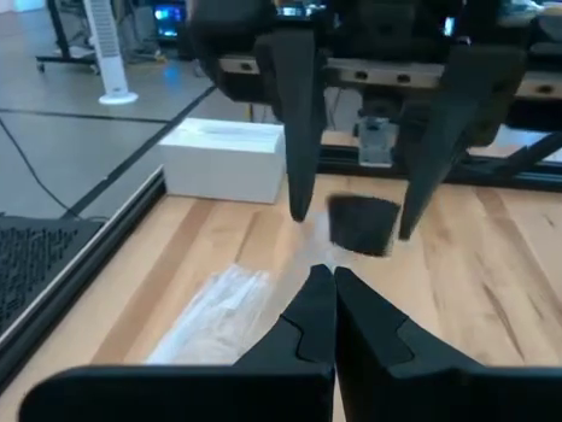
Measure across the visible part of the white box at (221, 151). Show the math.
Physical span: about 11.8 cm
Endpoints: (218, 197), (224, 120)
Span in pixels = sqrt((224 - 218)^2 + (197 - 120)^2) = 77 px
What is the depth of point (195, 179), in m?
0.543
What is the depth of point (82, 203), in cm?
191.4
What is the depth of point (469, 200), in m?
0.573
